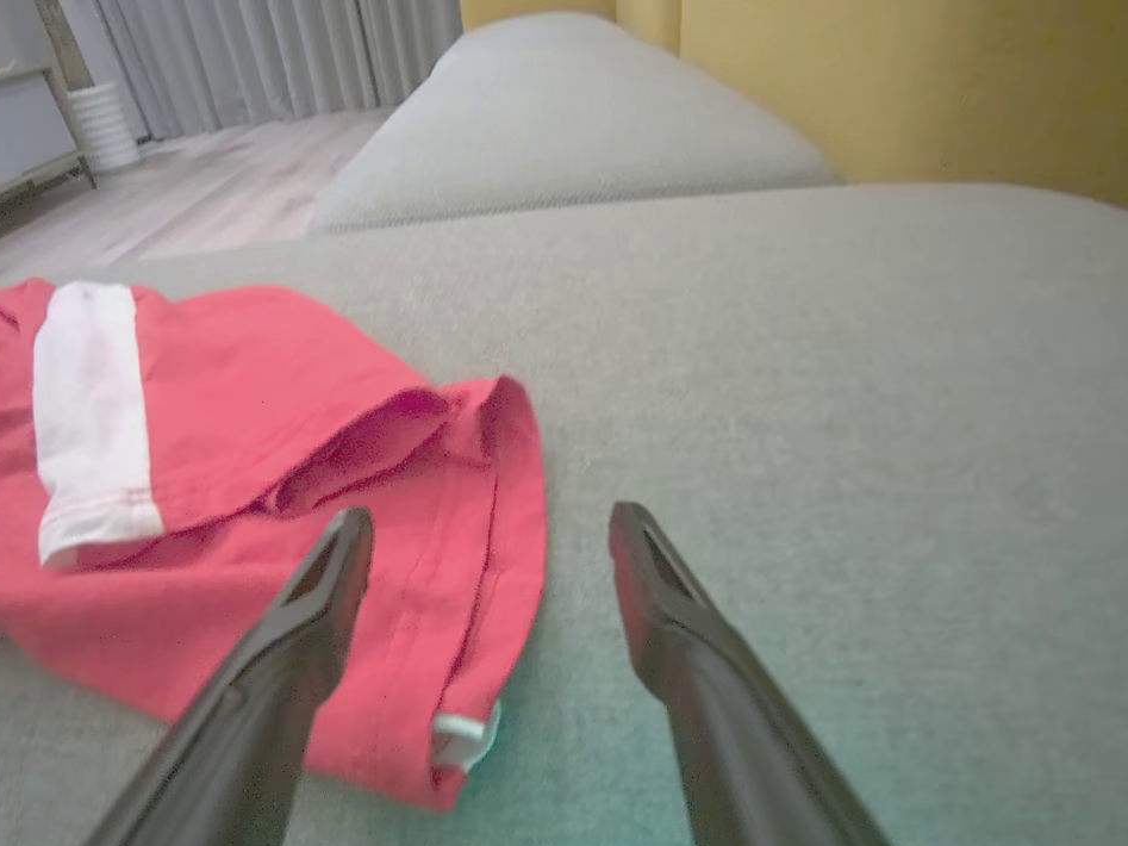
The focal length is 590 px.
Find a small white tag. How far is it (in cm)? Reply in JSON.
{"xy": [463, 731], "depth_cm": 12.5}
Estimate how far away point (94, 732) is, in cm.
15.1
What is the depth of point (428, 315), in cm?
27.2
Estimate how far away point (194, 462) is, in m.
0.184
